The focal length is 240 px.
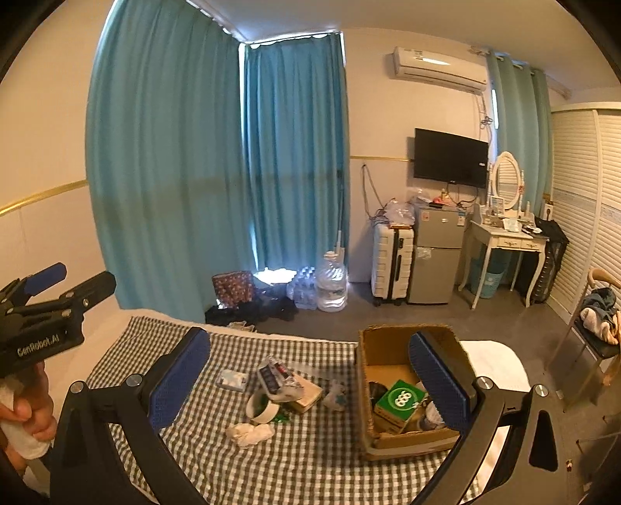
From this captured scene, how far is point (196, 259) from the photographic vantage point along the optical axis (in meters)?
1.504

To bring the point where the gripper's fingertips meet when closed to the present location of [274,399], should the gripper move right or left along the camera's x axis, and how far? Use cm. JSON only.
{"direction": "left", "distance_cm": 7.8}

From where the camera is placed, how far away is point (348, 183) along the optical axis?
1.964 m

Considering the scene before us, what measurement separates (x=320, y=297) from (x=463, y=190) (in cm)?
157.6

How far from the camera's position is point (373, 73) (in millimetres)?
1553

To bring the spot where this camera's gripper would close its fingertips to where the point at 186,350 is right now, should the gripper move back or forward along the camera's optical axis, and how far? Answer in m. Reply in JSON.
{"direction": "back", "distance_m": 0.043}

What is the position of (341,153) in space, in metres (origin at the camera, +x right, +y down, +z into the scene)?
(0.261, -0.921, 1.904)

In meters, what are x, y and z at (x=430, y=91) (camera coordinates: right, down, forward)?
(1.034, -1.471, 1.495)

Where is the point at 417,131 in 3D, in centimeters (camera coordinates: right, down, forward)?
(86.6, -105.2, 160.4)

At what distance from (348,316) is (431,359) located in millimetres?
1740

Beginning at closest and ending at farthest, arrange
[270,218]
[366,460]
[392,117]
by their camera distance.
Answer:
[366,460]
[392,117]
[270,218]

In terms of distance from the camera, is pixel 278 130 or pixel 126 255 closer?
pixel 126 255

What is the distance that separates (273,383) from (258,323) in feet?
4.208

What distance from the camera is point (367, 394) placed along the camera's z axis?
1.199 feet

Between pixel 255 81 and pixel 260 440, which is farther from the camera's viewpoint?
pixel 255 81

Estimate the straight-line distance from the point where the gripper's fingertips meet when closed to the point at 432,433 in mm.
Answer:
341

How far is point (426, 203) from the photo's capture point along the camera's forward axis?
1668 mm

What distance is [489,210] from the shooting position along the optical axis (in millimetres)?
1606

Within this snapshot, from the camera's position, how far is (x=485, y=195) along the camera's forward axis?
5.544 feet

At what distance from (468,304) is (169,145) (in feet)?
8.269

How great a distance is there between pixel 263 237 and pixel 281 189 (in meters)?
0.498

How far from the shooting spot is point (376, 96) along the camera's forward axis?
5.366 feet

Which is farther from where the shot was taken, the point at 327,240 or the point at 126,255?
the point at 327,240

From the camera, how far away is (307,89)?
175.2 cm

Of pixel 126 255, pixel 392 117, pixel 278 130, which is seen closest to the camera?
pixel 126 255

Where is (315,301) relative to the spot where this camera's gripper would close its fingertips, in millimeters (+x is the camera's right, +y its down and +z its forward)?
(33, 278, 1706)

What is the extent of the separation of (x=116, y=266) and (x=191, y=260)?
59.8cm
